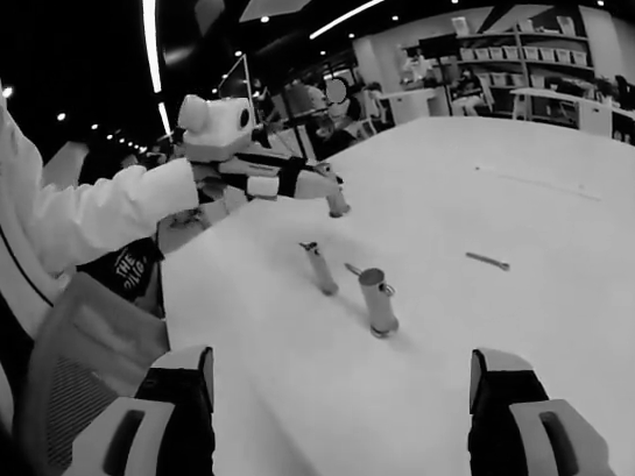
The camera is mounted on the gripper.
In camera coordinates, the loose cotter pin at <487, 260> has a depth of 22 cm.
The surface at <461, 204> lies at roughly 32 cm from the camera.
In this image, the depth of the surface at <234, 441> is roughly 15 cm.
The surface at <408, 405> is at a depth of 14 cm.
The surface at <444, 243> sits 27 cm from the camera.
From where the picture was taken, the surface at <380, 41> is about 401 cm away.
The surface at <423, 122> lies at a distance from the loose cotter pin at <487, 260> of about 87 cm.
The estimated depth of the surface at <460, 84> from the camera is 319 cm.
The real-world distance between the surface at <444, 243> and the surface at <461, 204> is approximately 10 cm.
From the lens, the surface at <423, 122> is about 88 cm away.
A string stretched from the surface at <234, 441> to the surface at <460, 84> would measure 489 cm.
